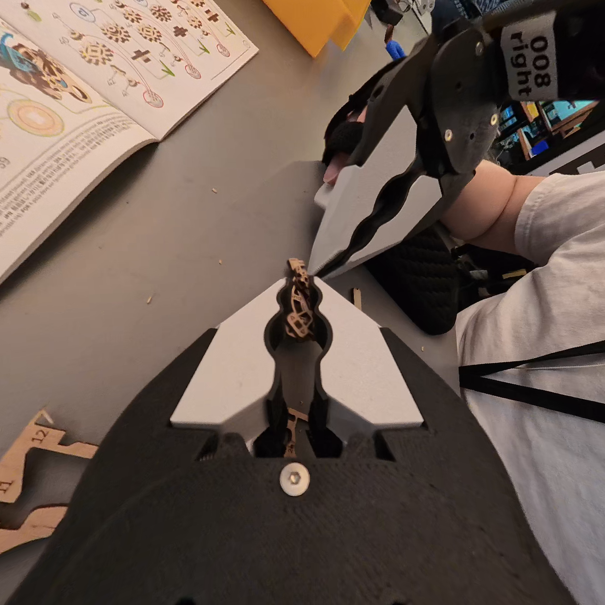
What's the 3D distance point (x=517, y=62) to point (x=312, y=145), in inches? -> 5.6 inches
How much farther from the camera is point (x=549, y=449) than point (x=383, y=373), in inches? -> 5.2 inches
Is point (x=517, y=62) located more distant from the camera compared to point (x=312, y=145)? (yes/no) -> no
